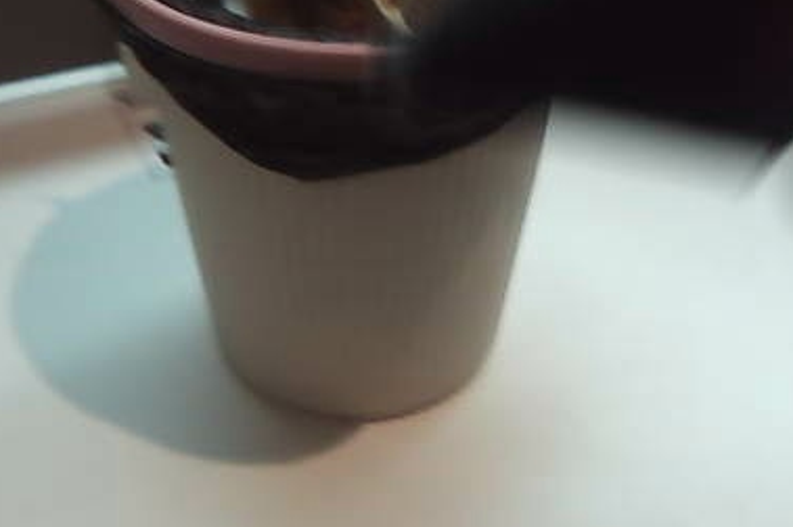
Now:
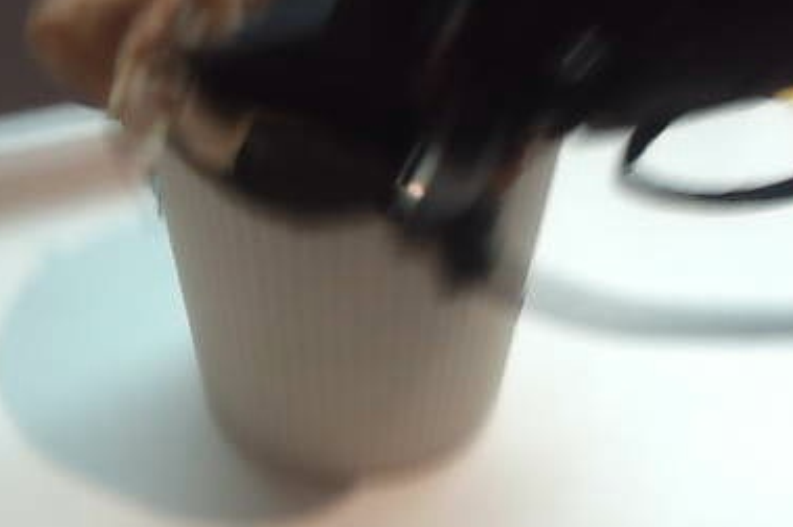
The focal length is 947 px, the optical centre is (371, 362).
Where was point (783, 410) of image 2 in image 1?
[773, 345]
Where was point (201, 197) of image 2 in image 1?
[210, 148]
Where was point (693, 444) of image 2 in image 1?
[685, 378]
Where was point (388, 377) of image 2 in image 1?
[391, 319]
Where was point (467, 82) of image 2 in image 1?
moved
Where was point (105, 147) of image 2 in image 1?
[109, 96]
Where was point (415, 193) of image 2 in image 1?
moved
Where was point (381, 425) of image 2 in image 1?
[386, 365]
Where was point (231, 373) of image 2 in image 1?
[241, 317]
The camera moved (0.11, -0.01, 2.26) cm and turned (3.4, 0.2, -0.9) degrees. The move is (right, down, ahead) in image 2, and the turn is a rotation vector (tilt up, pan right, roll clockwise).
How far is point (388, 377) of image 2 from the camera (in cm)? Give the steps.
Match in image 1: (391, 319)
Lens distortion: small
With the camera's turn undone = (391, 319) rotated by (-3.4, -0.2, 0.9) degrees = (388, 376)
Disparity in y = 376 - 377 = -1 px, too small to triangulate
Estimated depth ≈ 48.5 cm
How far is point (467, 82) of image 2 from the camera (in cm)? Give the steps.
Match in image 1: it moved, so can't triangulate
Estimated depth ≈ 21.7 cm
